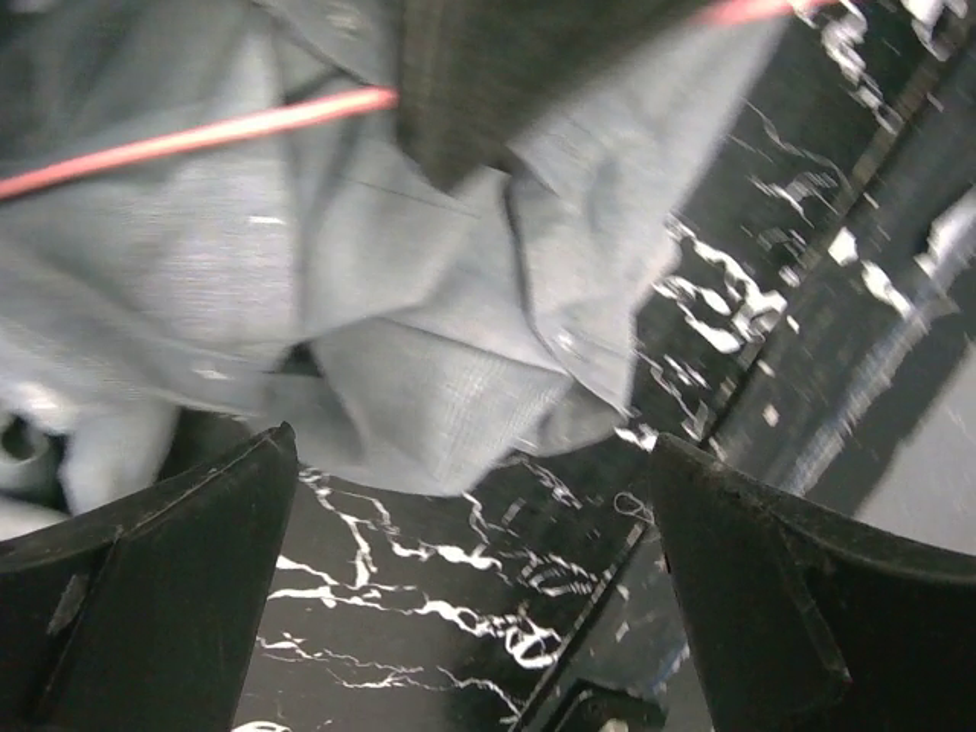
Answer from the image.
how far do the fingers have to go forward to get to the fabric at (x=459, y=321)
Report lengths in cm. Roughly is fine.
~8 cm
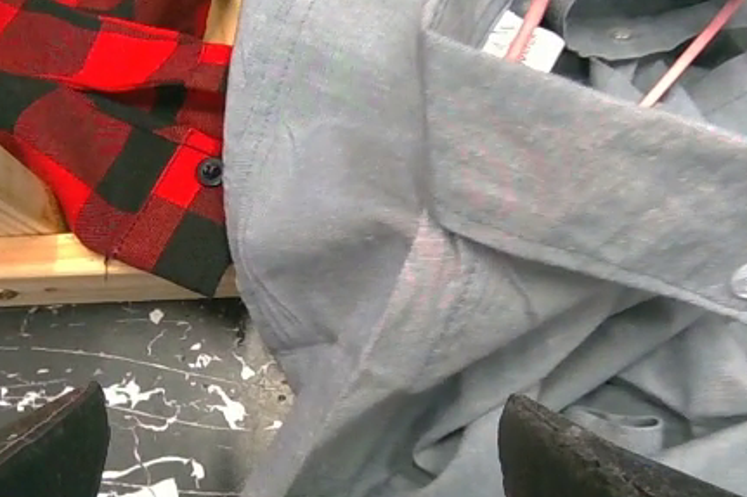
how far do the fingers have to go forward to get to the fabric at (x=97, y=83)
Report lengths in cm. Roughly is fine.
~17 cm
